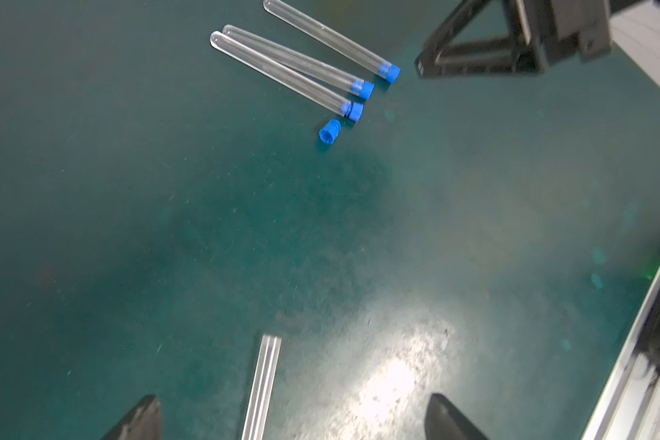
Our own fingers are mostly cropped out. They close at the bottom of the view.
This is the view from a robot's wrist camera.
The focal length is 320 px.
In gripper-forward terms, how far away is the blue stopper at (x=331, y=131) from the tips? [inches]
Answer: ~10.3 in
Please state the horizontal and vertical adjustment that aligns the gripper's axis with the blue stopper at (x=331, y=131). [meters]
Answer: Right 0.039 m / up 0.027 m
